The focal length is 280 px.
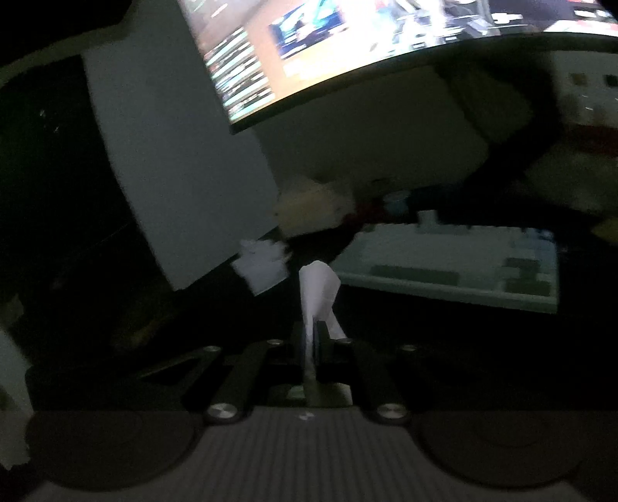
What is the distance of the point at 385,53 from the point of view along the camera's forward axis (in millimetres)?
236

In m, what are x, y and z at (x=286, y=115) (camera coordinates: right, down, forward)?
(-0.050, -0.356, 0.673)

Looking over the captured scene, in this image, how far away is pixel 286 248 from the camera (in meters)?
0.56

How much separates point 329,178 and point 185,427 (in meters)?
0.69

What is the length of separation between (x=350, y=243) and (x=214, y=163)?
677mm

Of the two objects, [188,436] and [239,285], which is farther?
[239,285]

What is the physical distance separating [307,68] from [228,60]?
0.484 feet

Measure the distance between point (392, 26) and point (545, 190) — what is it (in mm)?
394

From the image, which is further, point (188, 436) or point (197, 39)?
point (197, 39)

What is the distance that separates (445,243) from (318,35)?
1.000 ft

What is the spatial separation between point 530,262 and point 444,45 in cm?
25.0

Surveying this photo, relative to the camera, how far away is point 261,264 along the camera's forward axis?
481mm

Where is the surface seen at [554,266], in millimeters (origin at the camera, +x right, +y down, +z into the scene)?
(278, 12, 234)

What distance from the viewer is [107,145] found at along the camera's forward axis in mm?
916

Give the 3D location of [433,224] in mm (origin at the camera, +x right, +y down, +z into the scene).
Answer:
(190, -47, 402)

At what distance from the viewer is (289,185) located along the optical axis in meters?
0.60

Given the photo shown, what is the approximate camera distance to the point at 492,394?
5.6 centimetres

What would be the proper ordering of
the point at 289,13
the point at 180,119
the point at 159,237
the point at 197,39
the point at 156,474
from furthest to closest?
the point at 159,237 → the point at 180,119 → the point at 197,39 → the point at 289,13 → the point at 156,474

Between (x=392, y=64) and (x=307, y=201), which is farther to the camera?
(x=307, y=201)

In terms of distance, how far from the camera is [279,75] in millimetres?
320

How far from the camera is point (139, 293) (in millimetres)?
1122

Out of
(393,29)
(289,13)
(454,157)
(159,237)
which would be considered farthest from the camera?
(159,237)

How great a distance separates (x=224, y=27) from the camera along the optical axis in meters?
0.32
